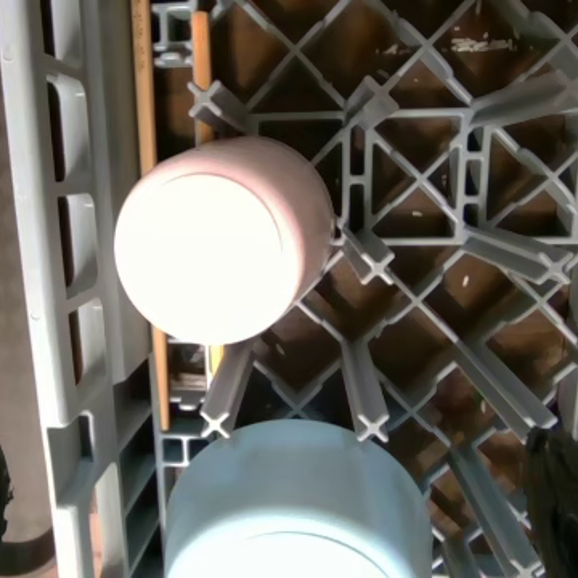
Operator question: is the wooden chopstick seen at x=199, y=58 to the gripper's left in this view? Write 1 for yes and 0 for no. 1
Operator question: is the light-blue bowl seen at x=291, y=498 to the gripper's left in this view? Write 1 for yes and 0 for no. 0
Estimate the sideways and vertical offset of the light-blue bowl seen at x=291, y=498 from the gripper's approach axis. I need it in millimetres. 13 millimetres to the right / 76 millimetres down
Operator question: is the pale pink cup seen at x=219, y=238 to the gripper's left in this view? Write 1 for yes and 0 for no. 1
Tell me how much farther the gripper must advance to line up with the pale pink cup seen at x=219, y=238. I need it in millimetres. about 67 millimetres
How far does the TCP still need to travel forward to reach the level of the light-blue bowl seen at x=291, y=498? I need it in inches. about 2.6 inches
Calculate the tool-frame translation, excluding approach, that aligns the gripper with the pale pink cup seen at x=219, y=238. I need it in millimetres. 10 millimetres to the left / 23 millimetres up
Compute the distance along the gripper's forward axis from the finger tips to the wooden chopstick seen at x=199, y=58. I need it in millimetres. about 167 millimetres
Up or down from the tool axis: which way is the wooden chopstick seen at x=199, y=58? up
